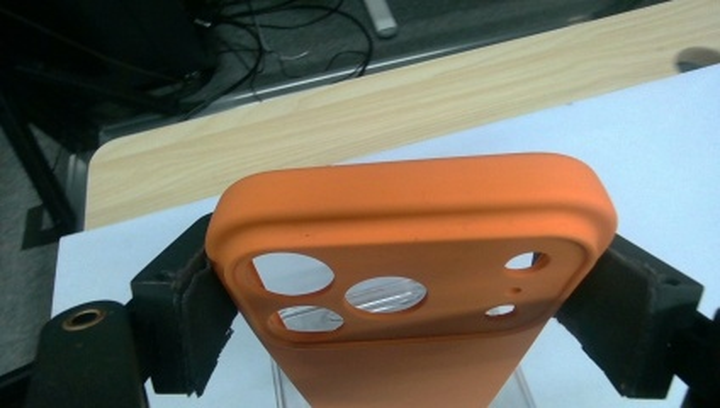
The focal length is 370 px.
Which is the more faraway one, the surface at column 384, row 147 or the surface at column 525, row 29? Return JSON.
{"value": "surface at column 525, row 29"}
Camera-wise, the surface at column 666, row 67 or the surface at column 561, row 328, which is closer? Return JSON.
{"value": "surface at column 561, row 328"}
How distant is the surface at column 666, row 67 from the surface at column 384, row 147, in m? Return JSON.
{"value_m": 0.264}
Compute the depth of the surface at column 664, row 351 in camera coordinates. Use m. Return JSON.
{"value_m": 0.064}
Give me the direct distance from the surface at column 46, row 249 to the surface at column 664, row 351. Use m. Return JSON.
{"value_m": 1.314}
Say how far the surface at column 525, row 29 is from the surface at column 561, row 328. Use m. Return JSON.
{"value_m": 1.286}
